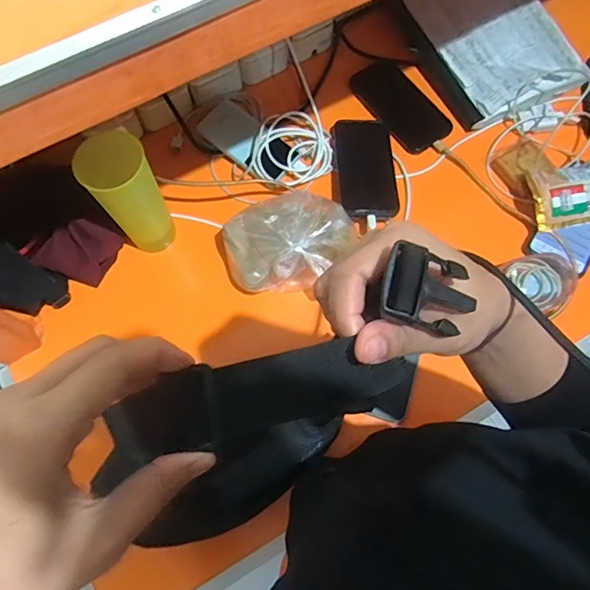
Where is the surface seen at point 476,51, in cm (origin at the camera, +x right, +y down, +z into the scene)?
(27.3, -36.6, 73.2)

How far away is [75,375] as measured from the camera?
184 mm

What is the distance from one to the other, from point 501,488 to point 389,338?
4.81 inches

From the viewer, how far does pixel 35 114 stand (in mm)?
338

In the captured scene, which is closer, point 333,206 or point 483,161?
point 333,206

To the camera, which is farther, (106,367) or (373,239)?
(373,239)

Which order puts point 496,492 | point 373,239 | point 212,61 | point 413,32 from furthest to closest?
point 413,32
point 212,61
point 496,492
point 373,239

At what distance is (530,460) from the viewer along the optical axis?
26.7 centimetres

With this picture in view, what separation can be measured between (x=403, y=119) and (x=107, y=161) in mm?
430

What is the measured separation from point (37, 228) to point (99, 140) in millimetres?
184

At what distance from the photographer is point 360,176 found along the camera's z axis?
67.3cm

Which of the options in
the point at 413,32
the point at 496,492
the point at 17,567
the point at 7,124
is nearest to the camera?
the point at 17,567

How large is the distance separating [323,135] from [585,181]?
35.5 centimetres

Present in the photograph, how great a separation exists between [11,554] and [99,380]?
64 millimetres

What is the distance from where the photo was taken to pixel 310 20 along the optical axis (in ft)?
1.315

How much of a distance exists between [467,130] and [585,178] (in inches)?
6.83

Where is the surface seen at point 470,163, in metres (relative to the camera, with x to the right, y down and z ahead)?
(0.249, -0.187, 0.693)

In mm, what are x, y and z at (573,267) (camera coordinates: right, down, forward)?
(354, -35, 622)

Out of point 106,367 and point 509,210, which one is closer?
point 106,367

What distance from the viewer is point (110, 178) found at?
506 mm

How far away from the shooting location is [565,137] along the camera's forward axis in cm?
70.8

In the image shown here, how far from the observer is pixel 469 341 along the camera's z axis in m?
0.240

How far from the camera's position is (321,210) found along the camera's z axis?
0.577 metres
